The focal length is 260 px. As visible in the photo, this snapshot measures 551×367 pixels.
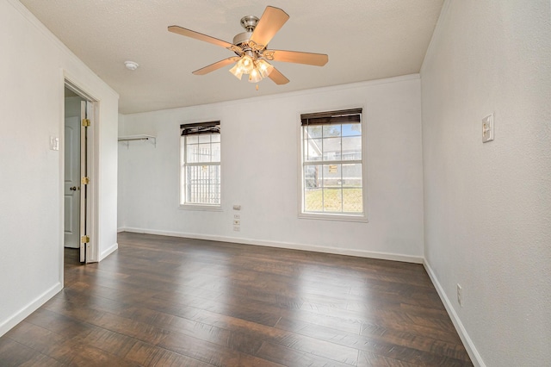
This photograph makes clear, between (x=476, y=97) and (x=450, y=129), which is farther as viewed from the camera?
(x=450, y=129)

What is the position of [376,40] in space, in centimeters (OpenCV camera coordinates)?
(103, -145, 262)

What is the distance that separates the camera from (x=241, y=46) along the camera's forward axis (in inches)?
75.9

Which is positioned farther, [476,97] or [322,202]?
[322,202]

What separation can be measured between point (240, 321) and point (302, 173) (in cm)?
254

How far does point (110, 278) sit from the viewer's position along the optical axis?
2.92 meters

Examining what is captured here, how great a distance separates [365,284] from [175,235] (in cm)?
368

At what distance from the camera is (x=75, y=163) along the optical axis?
4133 mm

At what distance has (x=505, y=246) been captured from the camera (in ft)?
3.97

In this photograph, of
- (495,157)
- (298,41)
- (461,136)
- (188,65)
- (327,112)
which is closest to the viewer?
(495,157)

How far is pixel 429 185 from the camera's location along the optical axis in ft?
9.85

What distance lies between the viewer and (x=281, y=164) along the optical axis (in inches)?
166

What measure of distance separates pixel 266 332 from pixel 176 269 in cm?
179

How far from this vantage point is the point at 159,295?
248cm

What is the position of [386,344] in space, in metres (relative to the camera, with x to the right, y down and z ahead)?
(0.76, 1.10, 1.76)

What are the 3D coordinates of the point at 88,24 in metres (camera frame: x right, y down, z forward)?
(-1.70, -1.44, 2.34)

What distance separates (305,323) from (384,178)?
238 cm

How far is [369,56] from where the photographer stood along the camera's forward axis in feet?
9.71

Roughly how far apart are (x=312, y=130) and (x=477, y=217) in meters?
2.86

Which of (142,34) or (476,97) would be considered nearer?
(476,97)

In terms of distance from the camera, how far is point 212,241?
4625 mm

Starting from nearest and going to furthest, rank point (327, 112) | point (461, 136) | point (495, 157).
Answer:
point (495, 157) → point (461, 136) → point (327, 112)

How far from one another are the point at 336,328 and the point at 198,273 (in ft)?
5.83
